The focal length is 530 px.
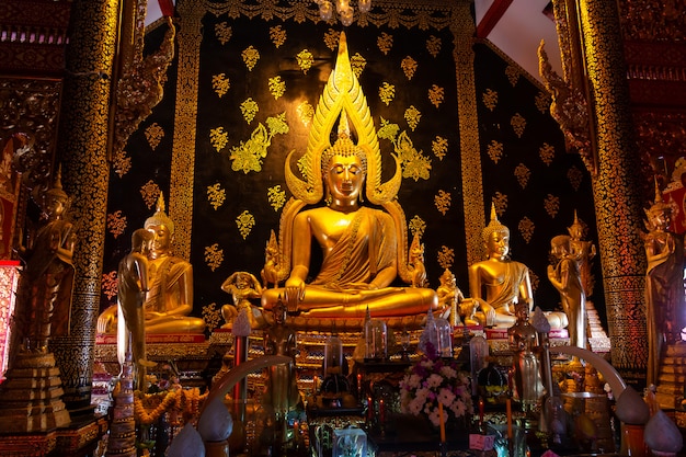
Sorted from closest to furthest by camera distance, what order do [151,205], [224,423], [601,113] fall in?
[224,423] → [601,113] → [151,205]

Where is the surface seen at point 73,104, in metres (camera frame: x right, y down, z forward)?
(-1.94, -0.89, 3.83)

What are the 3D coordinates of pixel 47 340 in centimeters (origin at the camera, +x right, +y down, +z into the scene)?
(-172, 65, 310)

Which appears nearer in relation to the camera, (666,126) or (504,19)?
(666,126)

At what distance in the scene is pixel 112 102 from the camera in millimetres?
4035

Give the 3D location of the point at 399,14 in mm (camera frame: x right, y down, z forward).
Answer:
(754, -2853, 7102)

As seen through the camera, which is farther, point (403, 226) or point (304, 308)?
point (403, 226)

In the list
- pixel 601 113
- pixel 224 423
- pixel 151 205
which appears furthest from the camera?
pixel 151 205

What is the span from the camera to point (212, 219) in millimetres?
6211

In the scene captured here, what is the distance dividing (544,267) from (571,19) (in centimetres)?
288

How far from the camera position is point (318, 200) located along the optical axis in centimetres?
625

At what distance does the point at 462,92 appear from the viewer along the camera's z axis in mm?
6906

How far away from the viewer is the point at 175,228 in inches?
238

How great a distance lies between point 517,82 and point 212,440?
21.1 feet

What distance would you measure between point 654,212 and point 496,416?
2090 millimetres

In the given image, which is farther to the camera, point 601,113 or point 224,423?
point 601,113

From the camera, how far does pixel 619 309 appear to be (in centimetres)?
413

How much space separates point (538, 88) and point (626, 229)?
3.34 metres

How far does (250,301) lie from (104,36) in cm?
295

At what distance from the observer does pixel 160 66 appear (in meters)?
4.54

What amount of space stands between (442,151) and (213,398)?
17.6ft

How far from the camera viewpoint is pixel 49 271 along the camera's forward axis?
125 inches

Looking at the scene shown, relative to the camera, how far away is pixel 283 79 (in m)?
6.75
